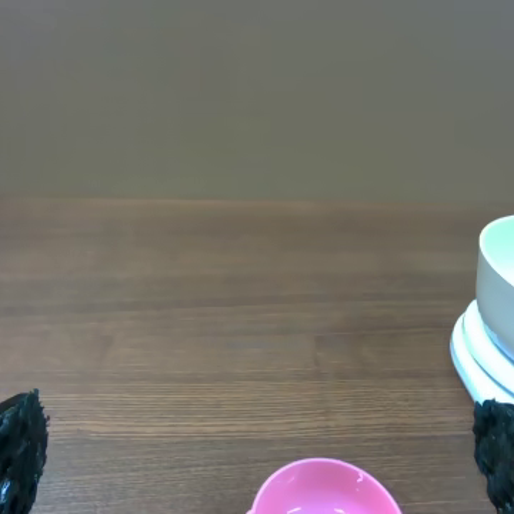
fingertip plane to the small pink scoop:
95 mm.
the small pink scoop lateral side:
Right.
